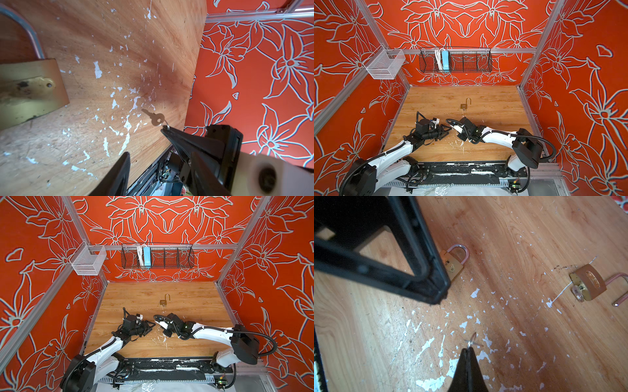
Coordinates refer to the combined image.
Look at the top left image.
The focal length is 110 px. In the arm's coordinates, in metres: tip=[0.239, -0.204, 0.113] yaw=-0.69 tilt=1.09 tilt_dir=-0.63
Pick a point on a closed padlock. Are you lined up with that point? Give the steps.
Closed padlock: pixel (30, 89)
Spot straight below the gripper: (85, 122)
Offset right in the image ≈ -0.035 m
Offset up in the image ≈ 0.054 m
Image right, in the arm's axes = (cos(yaw), sin(yaw)) = (cos(-0.69), sin(-0.69)) = (0.771, -0.637)
Image up, in the arm's axes = (-sin(yaw), cos(yaw)) = (0.637, 0.771)
Move = offset right × image right + offset up × image up = -0.035 × (0.771, -0.637) + 0.054 × (0.637, 0.771) = (0.007, 0.064) m
New position = tip + move = (0.239, -0.204) + (0.007, 0.064) = (0.246, -0.140) m
Distance to move = √(0.007² + 0.064²) = 0.064 m
Lined up (within 0.02 m)? 0.064 ≥ 0.02, so no
